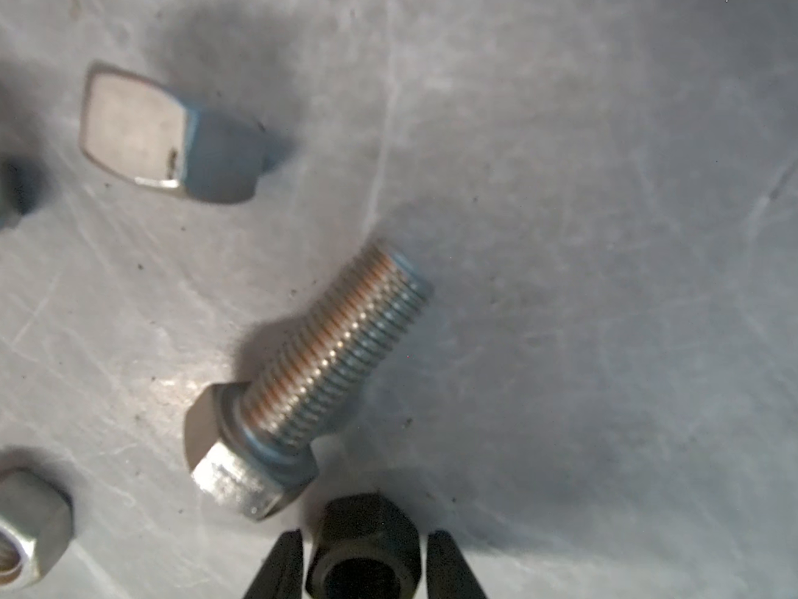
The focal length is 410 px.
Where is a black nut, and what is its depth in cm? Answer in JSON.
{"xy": [359, 592], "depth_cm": 9.3}
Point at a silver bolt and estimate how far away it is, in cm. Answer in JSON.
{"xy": [253, 425], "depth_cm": 7.2}
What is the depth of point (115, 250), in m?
0.08
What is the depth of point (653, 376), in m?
0.09
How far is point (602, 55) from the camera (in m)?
0.07
